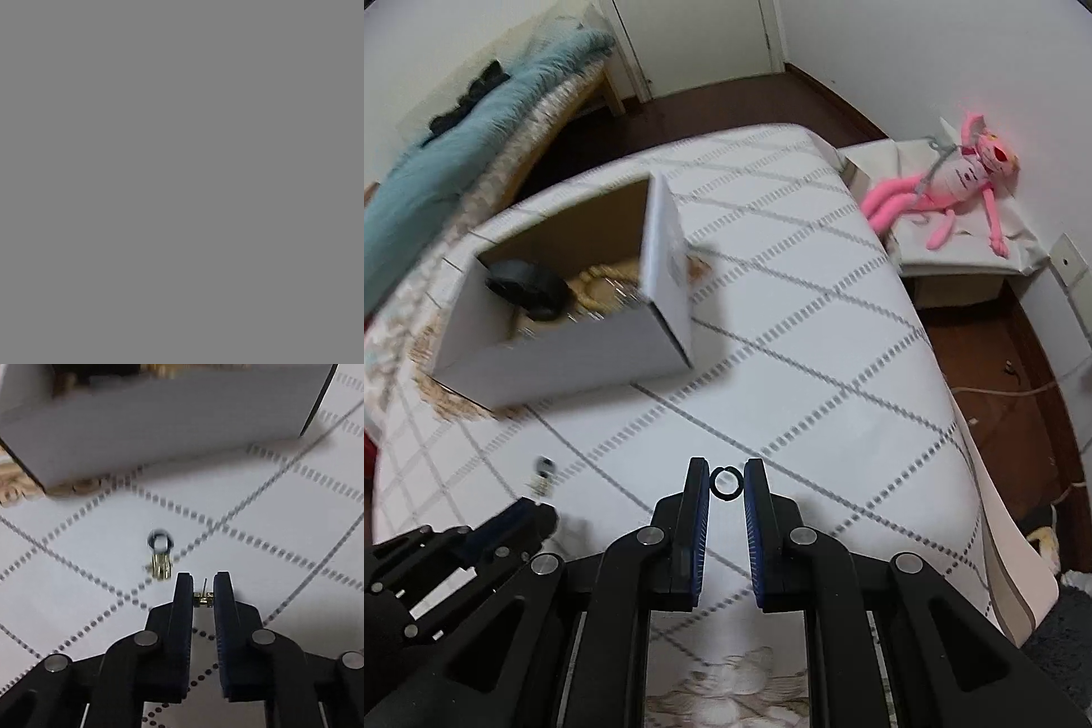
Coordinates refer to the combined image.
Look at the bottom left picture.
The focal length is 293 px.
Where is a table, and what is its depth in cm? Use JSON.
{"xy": [341, 514], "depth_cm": 16.8}
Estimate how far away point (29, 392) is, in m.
0.152
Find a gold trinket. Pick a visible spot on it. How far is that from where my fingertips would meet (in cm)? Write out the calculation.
Where the fingertips would meet: pixel (200, 580), depth ≈ 13.1 cm
Gold trinket: pixel (161, 566), depth ≈ 15.4 cm
Ahead = object depth − fingertip depth = 15.4 − 13.1 = 2.3 cm
Right of the fingertips ≈ -2.1 cm
Down from the fingertips ≈ -0.2 cm
Distance = √(ahead² + right² + down²) = √(2.3² + (-2.1)² + (-0.2)²) = 3.1 cm
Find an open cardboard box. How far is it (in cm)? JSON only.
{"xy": [151, 429], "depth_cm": 14.6}
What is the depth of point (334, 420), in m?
0.199
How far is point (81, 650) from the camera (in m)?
0.133
